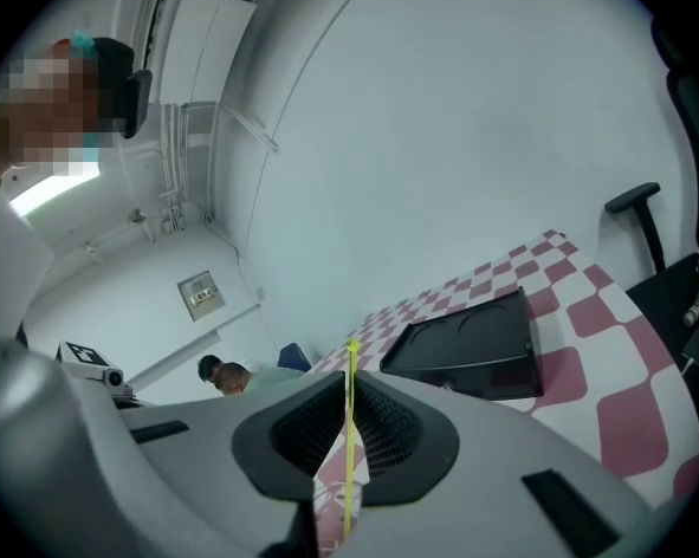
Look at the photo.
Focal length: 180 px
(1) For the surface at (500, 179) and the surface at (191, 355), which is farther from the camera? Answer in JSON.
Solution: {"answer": "surface at (191, 355)"}
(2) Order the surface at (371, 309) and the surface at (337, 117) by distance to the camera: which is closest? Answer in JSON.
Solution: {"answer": "surface at (337, 117)"}
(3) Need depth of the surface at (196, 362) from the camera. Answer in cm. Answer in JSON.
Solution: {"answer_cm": 161.5}
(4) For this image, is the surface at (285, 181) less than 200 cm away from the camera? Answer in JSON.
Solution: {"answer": true}
